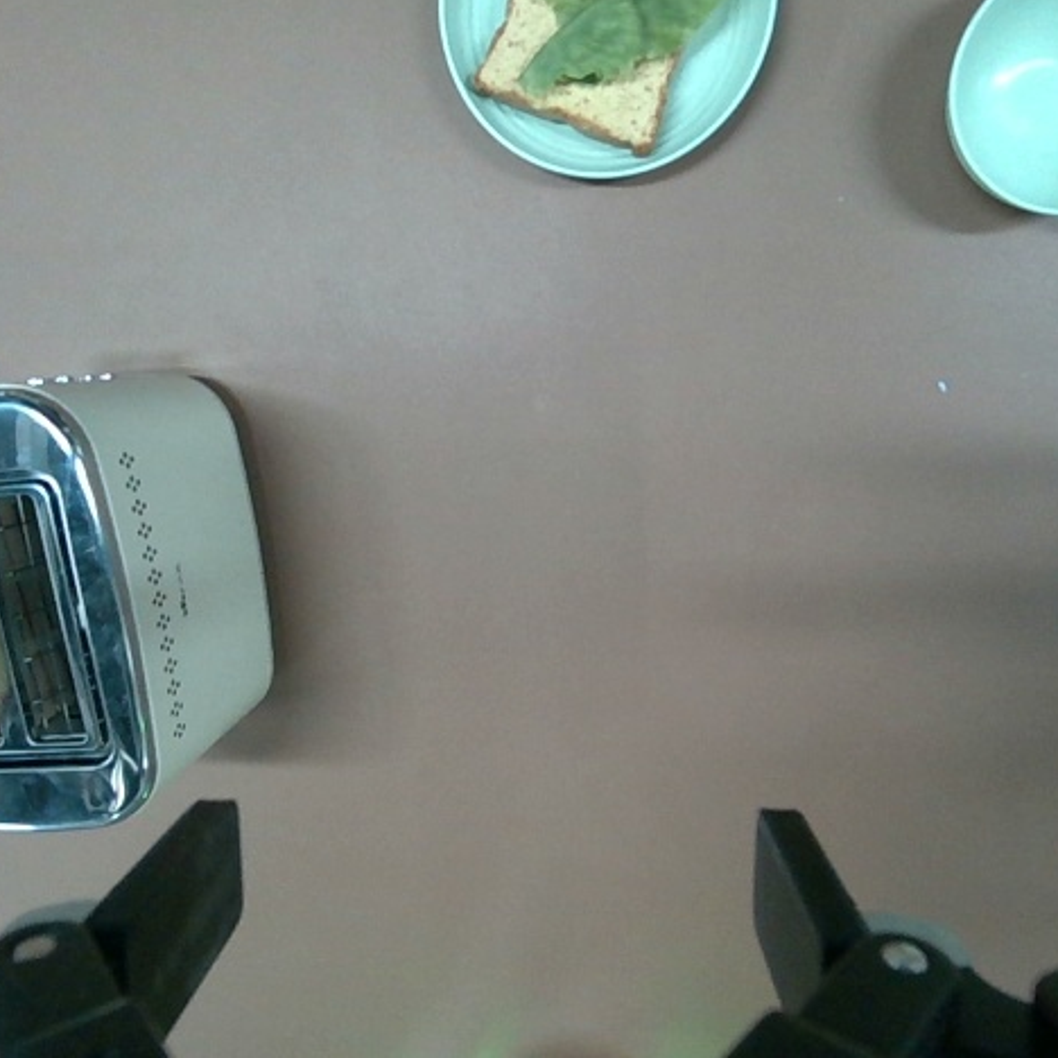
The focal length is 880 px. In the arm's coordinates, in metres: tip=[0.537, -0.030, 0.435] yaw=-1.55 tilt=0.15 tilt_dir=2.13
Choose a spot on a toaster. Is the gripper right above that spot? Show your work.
Toaster: pixel (87, 498)
Where the gripper would land: (622, 510)
Offset right in the image ≈ -0.266 m
Offset up in the image ≈ 0.034 m
Image right, in the arm's axes = (cos(yaw), sin(yaw)) = (cos(-1.55), sin(-1.55)) = (0.021, -1.000)
Image up, in the arm's axes = (-sin(yaw), cos(yaw)) = (1.000, 0.021)
Move = offset right * image right + offset up * image up = -0.266 * (0.021, -1.000) + 0.034 * (1.000, 0.021) = (0.028, 0.267) m
New position = tip + move = (0.537, -0.030) + (0.028, 0.267) = (0.565, 0.237) m
Length of the move = sqrt(0.028^2 + 0.267^2) = 0.268 m
Lined up (within 0.02 m)? 0.268 >= 0.02, so no
